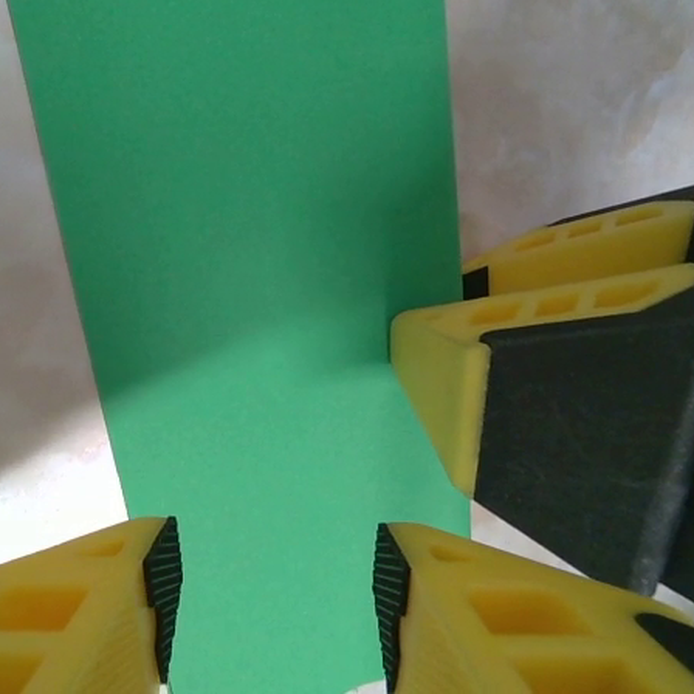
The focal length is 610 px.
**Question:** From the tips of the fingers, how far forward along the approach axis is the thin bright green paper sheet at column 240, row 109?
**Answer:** 59 mm

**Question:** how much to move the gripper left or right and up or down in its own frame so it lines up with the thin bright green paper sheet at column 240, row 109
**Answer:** left: 8 mm / up: 58 mm

